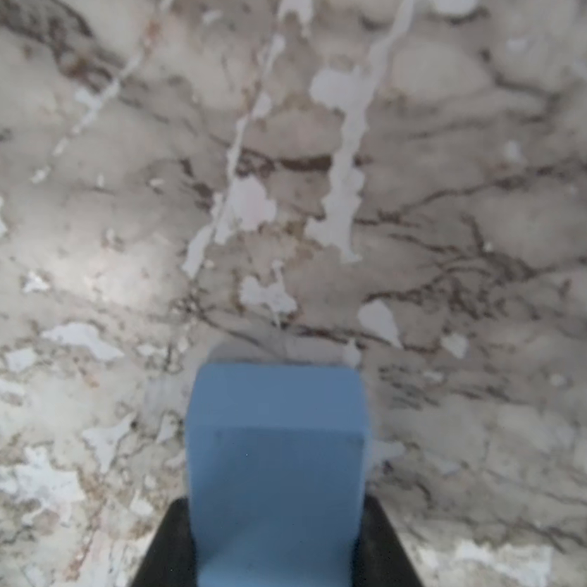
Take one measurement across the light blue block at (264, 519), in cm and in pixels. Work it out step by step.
True size ≈ 2.8 cm
Endpoints: (191, 517), (359, 522)
Size in pixels = √((359 - 191)² + (522 - 517)²) = 168 px
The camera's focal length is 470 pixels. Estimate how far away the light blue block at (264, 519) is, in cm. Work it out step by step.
Distance = focal length × true size / size in pixels = 470 × 2.8 / 168 = 7.8 cm
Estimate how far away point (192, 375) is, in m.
0.088
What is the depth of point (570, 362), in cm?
8.2
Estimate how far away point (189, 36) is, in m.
0.067
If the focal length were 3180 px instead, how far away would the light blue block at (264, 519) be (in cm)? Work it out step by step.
Distance = focal length × true size / size in pixels = 3180 × 2.8 / 168 = 53.0 cm
